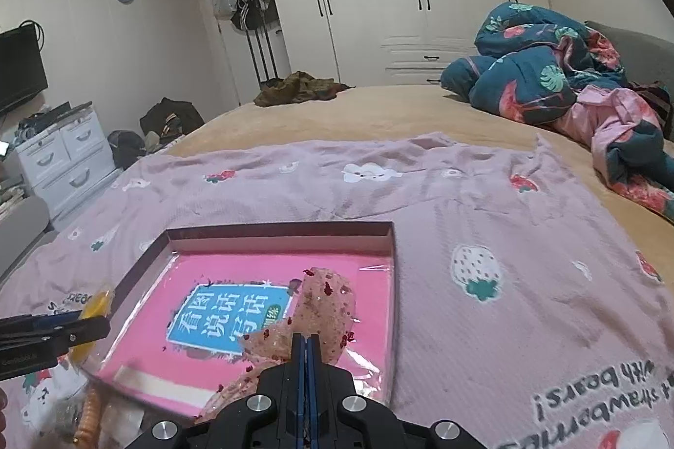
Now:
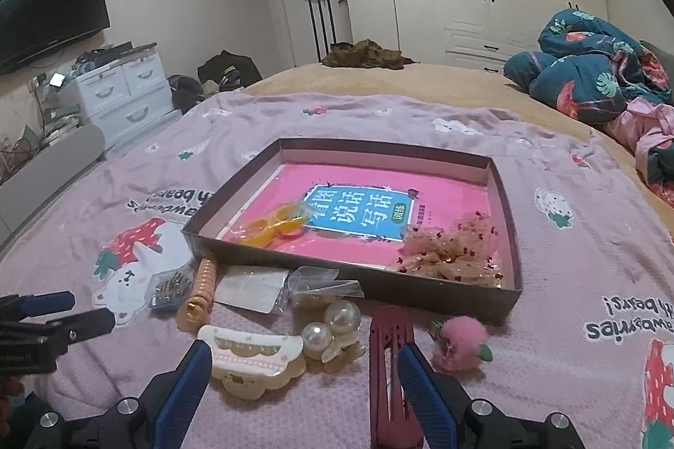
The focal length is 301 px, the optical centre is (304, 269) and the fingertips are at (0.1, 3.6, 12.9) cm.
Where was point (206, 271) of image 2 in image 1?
[90, 402]
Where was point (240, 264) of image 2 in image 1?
[117, 395]
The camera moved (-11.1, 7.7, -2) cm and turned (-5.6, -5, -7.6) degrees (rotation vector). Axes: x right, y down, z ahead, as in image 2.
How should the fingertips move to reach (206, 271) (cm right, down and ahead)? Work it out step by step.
In image 1: (90, 402)
Lens distortion: too large to triangulate
Estimated depth: about 26.0 cm
Right of the camera: about -8.8 cm
Down from the camera: about 0.2 cm
Offset = (right, down, depth) - fingertips = (-8.8, 0.2, 26.0) - (0.1, 3.6, 12.9) = (-8.9, -3.4, 13.1) cm
Between the fingers? no
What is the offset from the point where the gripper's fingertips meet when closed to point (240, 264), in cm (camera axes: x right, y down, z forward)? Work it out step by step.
In image 1: (117, 395)
Lens distortion: too large to triangulate
Estimated depth: about 26.9 cm
Right of the camera: about -5.9 cm
Down from the camera: about -0.4 cm
Offset = (right, down, depth) - fingertips = (-5.9, -0.4, 26.9) - (0.1, 3.6, 12.9) = (-6.0, -4.0, 14.0) cm
Between the fingers? no
